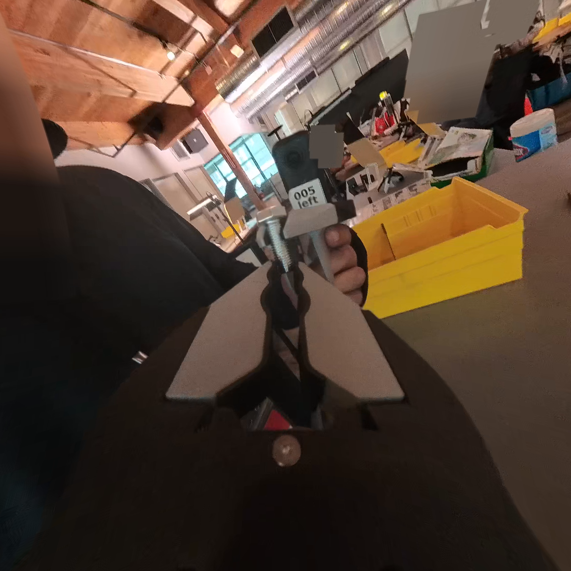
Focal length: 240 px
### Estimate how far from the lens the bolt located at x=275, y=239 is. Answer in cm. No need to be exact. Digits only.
14

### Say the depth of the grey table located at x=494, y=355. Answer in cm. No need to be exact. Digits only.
27

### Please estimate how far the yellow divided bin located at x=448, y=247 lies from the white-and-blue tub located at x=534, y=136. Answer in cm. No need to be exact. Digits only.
68

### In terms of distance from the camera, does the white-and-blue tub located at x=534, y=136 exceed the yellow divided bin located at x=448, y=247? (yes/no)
yes

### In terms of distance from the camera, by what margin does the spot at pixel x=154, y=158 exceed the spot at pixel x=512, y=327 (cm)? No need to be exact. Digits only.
450

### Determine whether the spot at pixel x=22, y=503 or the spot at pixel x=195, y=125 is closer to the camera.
spot at pixel x=22, y=503

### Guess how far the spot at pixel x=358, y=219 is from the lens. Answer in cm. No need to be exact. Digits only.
143

